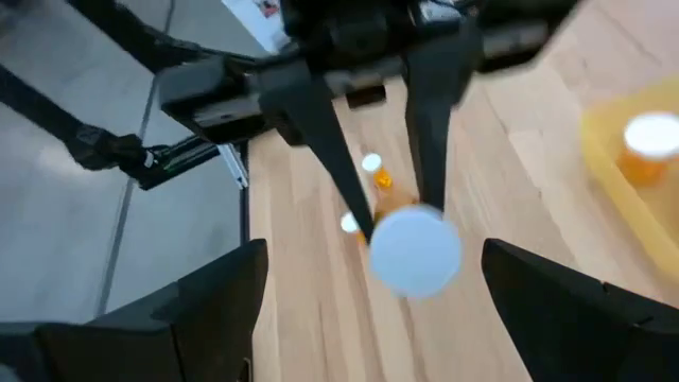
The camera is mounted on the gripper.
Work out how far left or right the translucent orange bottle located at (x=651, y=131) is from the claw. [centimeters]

right: 28.2 centimeters

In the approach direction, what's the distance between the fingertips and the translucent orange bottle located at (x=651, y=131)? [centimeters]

22.4 centimeters

